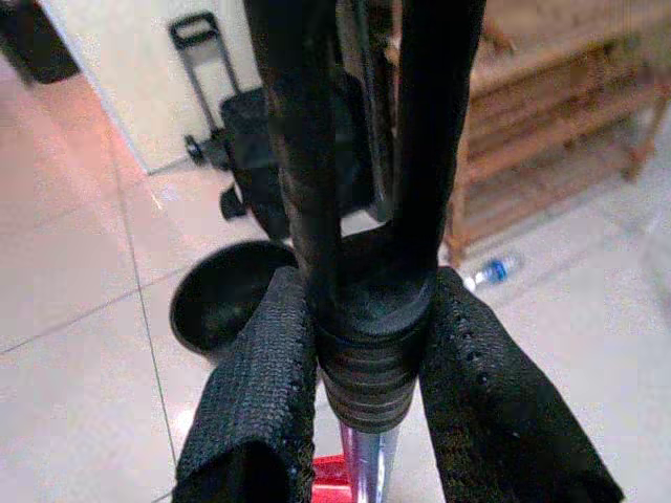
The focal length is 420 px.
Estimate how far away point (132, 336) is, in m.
0.992
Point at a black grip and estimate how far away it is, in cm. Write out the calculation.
Pixel: (182, 42)
Edge pixels: (171, 37), (216, 22)
Span in pixels = sqrt((216 - 171)**2 + (37 - 22)**2) = 47 px
True span ~ 14.1 cm
Distance = focal length * true span / span in pixels = 420 * 14.1 / 47 = 126.0 cm
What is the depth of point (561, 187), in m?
0.983
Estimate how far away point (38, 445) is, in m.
0.856
